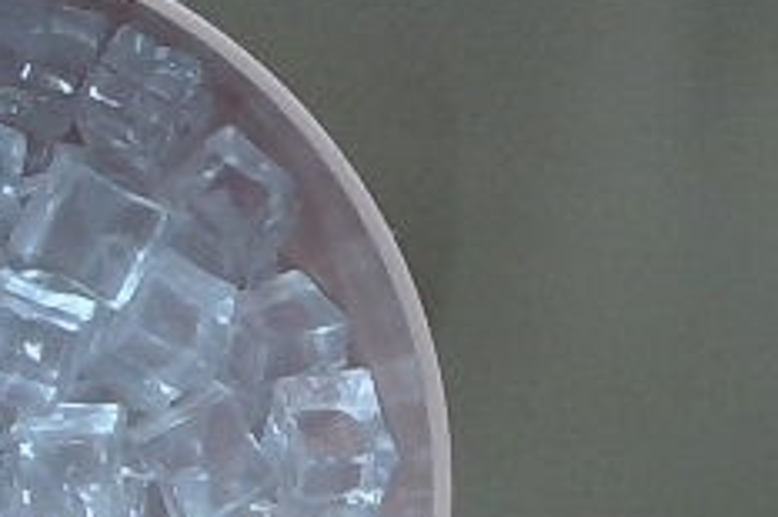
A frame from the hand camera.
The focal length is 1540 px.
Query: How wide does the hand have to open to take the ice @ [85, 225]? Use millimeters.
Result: 25 millimetres
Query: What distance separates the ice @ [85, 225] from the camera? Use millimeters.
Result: 311 millimetres
